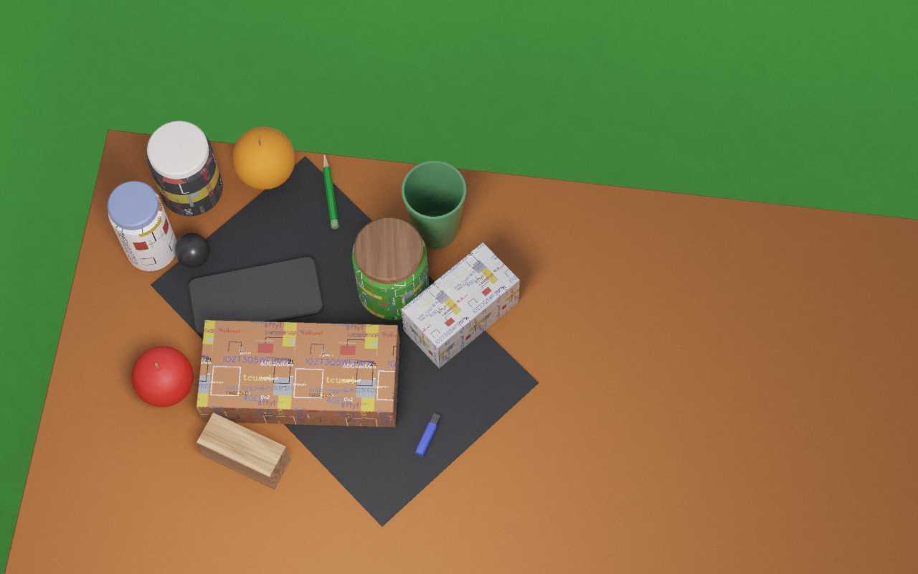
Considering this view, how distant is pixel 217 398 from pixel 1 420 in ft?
2.734

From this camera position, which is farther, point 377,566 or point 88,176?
point 88,176

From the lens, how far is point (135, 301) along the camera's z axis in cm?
208.9

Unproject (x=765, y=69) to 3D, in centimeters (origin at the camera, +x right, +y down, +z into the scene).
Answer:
(51.9, -36.7, 290.5)

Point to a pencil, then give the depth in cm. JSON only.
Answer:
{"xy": [330, 194], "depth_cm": 212.8}

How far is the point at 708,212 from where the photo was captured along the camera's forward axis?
2124mm

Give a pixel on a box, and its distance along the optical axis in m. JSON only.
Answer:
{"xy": [460, 305], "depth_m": 2.002}

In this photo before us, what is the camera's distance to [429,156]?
9.351ft

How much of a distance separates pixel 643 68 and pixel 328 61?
0.536 m

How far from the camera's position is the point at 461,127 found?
2.871 metres

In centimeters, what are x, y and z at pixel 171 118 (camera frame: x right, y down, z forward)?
(-48.3, -28.4, 288.5)

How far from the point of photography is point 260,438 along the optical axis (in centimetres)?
196.3

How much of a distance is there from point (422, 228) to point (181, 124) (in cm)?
31.4

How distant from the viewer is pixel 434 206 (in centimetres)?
211.8

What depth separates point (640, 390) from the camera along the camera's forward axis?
2.036 metres

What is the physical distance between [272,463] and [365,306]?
0.233m

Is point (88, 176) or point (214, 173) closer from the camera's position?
point (214, 173)

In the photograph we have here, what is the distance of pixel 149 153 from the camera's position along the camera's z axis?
2.035 metres
